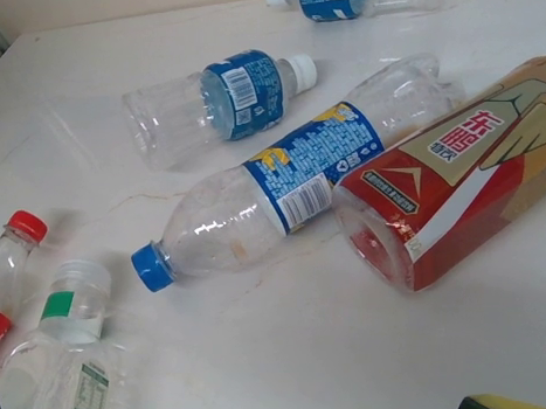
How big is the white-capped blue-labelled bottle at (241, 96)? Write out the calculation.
Physical span ≈ 16.1 cm
Edge pixels: (132, 136), (316, 70)
Apparent span = √((316 − 132)² + (136 − 70)²) = 195 px
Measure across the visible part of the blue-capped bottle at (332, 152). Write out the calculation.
Physical span ≈ 22.3 cm
Edge pixels: (142, 279), (438, 82)
Apparent span = √((438 − 142)² + (279 − 82)²) = 356 px
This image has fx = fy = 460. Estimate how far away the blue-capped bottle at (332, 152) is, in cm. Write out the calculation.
Depth = focal length × physical span / apparent span = 460 × 22.3 / 356 = 28.8 cm
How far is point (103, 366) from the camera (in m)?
0.29
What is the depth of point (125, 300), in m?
0.34
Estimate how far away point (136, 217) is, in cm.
38.6
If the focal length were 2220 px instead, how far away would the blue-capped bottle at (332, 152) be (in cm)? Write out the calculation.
Depth = focal length × physical span / apparent span = 2220 × 22.3 / 356 = 139.1 cm
